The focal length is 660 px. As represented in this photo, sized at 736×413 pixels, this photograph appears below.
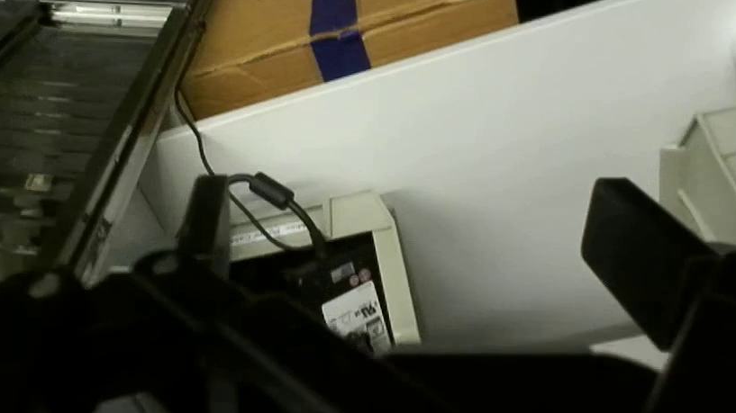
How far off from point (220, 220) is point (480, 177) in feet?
1.681

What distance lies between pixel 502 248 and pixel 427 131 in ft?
0.507

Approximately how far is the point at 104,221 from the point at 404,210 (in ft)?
0.961

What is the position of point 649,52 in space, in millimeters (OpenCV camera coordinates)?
(229, -127, 567)

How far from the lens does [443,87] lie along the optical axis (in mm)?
575

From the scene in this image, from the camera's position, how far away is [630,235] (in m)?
0.151

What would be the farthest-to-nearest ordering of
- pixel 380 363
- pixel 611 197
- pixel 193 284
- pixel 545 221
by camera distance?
pixel 545 221
pixel 611 197
pixel 193 284
pixel 380 363

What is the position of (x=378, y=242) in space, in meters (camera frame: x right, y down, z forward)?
(0.008, 0.028, 0.527)

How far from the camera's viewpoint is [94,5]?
728 mm

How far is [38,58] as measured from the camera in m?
0.658

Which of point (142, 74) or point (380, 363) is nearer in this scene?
point (380, 363)

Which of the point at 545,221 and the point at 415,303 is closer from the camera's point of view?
the point at 415,303

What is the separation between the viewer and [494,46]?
55.8cm

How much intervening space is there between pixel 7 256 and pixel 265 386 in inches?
15.00

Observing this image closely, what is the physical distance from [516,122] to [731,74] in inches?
6.72

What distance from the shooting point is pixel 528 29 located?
1.812 ft

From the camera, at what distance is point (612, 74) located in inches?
22.68

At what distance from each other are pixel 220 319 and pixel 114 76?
0.586 metres

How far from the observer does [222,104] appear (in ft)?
2.228

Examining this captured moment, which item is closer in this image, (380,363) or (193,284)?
(380,363)

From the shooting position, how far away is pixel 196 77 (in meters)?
0.666

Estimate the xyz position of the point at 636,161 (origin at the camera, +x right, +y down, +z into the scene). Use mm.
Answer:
(238, -42, 625)

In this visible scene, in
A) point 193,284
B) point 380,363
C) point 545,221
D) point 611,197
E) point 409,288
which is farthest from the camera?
point 545,221
